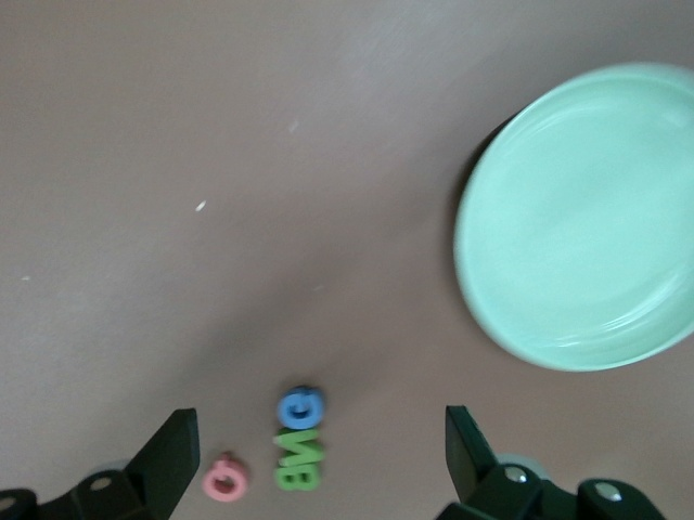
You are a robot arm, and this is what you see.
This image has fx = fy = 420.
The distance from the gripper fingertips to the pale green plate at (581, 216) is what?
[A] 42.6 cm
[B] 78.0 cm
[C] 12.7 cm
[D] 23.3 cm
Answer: D
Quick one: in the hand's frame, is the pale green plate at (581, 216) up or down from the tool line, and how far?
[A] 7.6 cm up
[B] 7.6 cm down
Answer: A
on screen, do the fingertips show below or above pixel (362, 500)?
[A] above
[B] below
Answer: A
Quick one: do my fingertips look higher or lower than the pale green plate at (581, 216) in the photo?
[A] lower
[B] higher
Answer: A
